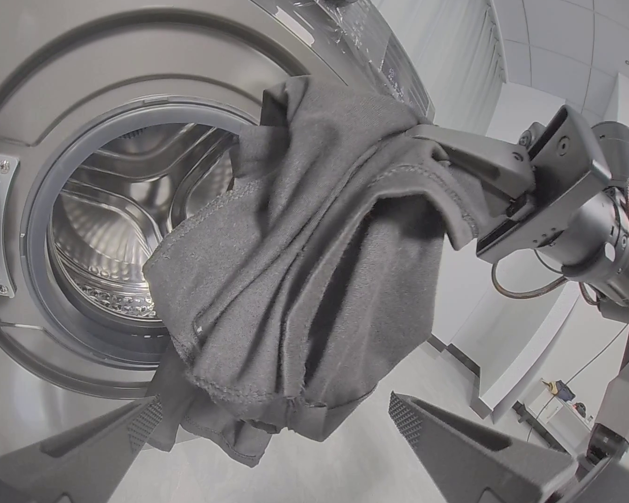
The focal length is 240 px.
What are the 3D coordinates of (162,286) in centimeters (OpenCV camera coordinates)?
(-7.0, 1.5, 9.7)

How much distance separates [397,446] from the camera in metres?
0.752

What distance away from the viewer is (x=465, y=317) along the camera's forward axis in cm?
218.9

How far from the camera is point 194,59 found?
6.14 inches

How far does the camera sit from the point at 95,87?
0.116 meters

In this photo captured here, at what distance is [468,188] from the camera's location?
120mm

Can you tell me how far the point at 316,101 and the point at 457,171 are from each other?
0.083 meters

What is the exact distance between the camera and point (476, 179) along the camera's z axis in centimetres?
12.3

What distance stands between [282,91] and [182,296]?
0.124 m

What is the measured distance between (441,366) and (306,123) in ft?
7.570

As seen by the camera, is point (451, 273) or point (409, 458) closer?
point (409, 458)

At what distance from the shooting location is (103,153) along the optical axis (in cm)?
32.3

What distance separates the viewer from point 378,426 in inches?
32.23

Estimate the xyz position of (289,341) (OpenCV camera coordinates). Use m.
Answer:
(-0.009, 0.034, 0.086)

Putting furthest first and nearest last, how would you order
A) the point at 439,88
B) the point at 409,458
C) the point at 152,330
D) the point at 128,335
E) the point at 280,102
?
1. the point at 439,88
2. the point at 409,458
3. the point at 152,330
4. the point at 128,335
5. the point at 280,102

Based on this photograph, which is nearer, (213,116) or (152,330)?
(213,116)

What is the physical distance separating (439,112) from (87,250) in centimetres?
187.4

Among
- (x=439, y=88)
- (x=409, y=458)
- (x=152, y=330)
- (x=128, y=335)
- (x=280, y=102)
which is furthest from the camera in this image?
(x=439, y=88)

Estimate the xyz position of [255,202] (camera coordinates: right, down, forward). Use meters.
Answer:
(-0.027, -0.024, 0.112)

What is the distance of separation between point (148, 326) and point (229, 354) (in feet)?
1.020

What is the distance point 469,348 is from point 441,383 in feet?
3.223

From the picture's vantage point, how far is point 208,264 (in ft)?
0.329

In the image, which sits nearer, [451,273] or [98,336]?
[98,336]
